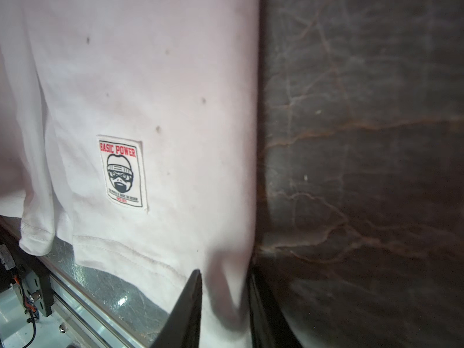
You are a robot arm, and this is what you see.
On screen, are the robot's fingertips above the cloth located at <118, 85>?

no

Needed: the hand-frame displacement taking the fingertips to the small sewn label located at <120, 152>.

2.1 inches to the left, then 1.9 inches up, then 1.5 inches forward

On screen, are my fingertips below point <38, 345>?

no

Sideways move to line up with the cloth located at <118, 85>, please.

1.9 inches to the left

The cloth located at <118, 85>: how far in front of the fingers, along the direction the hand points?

1.6 inches

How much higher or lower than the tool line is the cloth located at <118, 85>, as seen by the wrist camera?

3.1 inches up

